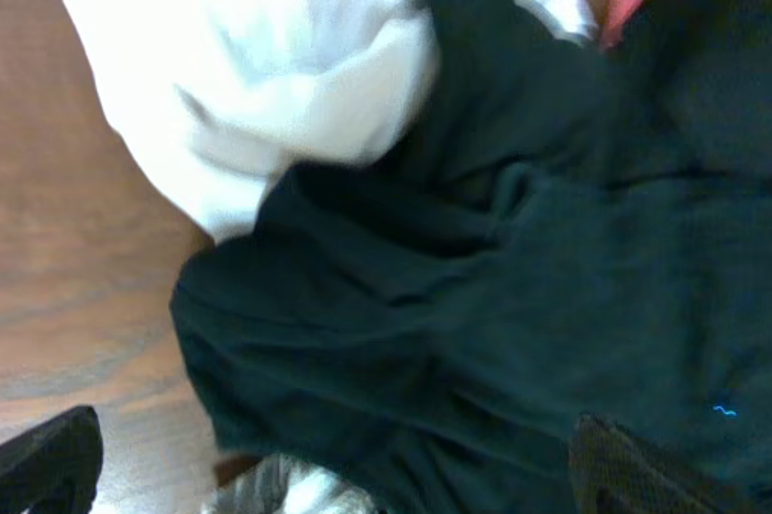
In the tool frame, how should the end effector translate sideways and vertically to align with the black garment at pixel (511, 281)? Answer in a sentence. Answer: The in-plane displacement from the gripper axis to the black garment at pixel (511, 281) amounts to 7.7 cm to the right and 2.3 cm down.
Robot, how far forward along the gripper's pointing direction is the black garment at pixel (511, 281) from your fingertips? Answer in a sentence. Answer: The approach-axis offset between the TCP and the black garment at pixel (511, 281) is 12.3 cm.
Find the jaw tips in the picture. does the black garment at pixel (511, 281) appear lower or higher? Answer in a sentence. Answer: In the picture, the black garment at pixel (511, 281) appears higher than the jaw tips.
